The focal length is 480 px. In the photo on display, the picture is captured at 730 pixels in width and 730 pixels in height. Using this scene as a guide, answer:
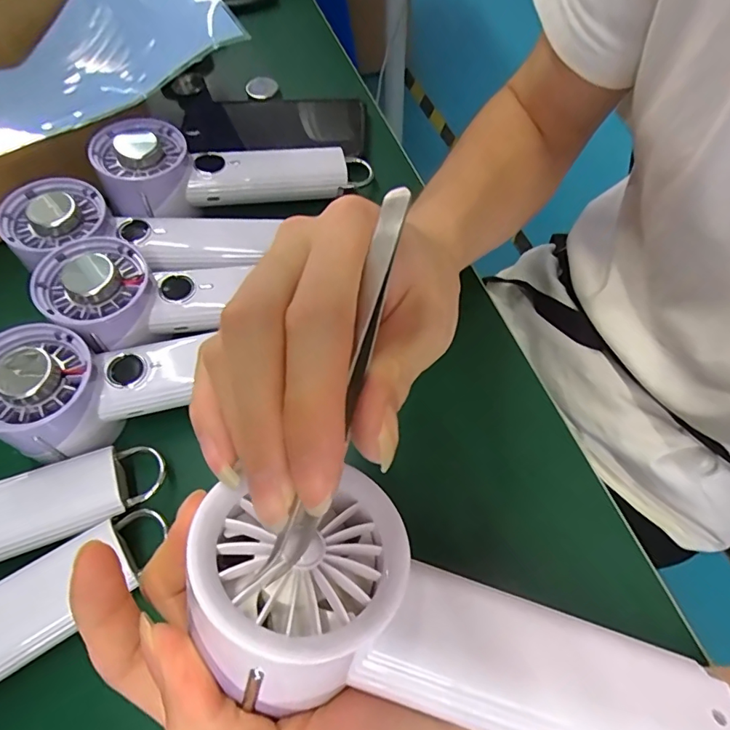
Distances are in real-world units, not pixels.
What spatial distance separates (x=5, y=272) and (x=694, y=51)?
0.488 metres

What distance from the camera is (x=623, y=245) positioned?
0.358 m

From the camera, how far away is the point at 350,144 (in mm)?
961

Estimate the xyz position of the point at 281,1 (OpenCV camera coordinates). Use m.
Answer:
(-0.095, -0.416, 0.547)

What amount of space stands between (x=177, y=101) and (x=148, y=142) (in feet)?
0.503

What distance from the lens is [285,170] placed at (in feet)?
1.203

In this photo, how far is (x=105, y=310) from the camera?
276mm

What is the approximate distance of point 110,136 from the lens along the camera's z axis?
333 millimetres

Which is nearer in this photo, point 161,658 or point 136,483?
point 161,658

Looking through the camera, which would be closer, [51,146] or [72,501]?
[72,501]

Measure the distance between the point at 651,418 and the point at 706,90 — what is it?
0.218 m

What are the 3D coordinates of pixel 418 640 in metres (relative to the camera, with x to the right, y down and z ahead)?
(0.015, 0.079, 0.138)

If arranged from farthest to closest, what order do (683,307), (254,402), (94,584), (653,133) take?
(683,307), (653,133), (94,584), (254,402)

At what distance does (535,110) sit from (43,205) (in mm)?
329

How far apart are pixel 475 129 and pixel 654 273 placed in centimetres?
16.0

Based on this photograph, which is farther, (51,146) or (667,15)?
(51,146)

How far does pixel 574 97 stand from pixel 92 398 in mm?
347

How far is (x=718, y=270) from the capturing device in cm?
26.0

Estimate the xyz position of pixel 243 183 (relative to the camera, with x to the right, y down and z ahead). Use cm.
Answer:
(-9.0, -13.5, 35.6)

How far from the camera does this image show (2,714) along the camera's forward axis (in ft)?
0.765

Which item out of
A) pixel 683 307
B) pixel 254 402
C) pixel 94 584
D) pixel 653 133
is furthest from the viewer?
pixel 683 307

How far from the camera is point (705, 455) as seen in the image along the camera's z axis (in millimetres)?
354

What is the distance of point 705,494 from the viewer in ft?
1.132
